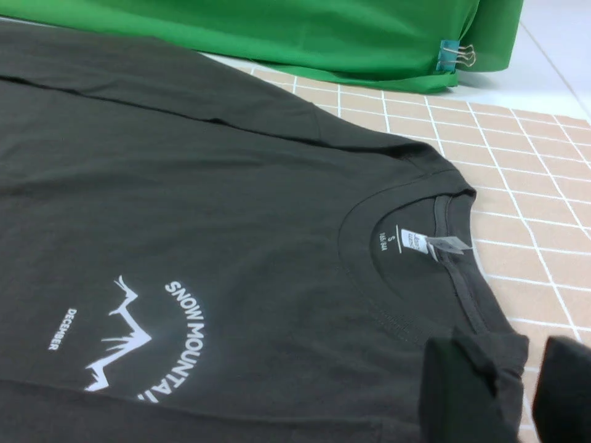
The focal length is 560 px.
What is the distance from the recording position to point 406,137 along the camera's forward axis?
0.54m

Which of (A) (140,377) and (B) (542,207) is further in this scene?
(B) (542,207)

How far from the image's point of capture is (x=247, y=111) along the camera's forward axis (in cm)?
53.8

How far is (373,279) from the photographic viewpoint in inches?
14.32

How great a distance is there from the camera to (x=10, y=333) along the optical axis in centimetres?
29.2

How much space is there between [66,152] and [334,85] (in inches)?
12.18

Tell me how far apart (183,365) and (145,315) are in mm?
43

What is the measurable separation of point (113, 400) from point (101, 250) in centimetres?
11.6

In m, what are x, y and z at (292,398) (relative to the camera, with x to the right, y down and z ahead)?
(-0.001, 0.089, 0.279)

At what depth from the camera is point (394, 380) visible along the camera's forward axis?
29.7 cm

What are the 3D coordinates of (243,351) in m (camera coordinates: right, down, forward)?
(-0.028, 0.070, 0.300)

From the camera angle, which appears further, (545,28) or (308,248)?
(545,28)

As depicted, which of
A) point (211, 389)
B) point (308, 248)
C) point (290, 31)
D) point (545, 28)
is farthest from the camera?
point (545, 28)

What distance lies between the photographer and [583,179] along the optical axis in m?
0.51

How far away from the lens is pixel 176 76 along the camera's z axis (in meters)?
0.57

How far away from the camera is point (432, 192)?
1.499ft

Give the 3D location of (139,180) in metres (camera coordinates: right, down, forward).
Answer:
(-0.117, -0.031, 0.422)

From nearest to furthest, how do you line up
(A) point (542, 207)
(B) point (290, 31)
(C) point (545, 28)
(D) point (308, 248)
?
(D) point (308, 248) < (A) point (542, 207) < (B) point (290, 31) < (C) point (545, 28)

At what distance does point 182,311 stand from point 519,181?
0.33m

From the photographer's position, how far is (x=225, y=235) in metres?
0.38

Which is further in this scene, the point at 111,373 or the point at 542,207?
the point at 542,207

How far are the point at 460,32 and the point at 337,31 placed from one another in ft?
0.45

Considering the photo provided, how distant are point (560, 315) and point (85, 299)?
29.0cm
